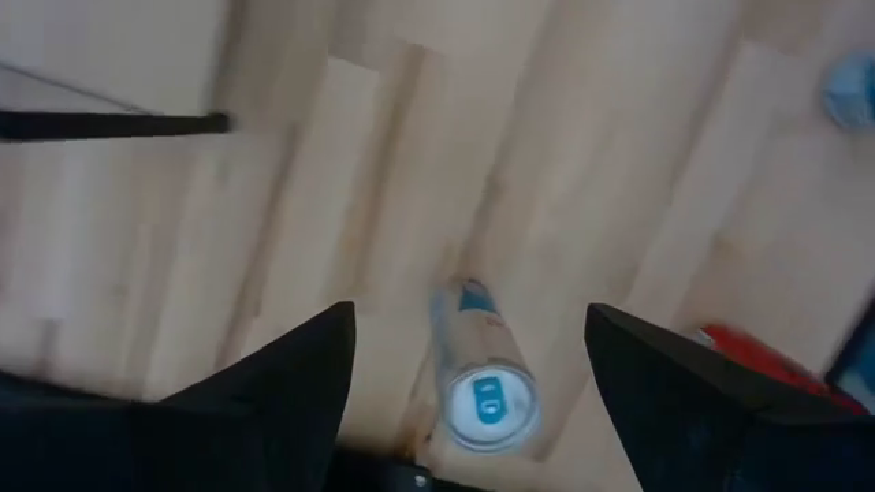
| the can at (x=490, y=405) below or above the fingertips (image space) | below |
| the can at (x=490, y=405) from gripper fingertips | 12.6 centimetres |
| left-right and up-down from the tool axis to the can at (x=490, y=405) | right: 1.4 centimetres, down: 9.2 centimetres |
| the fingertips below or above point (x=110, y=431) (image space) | above |
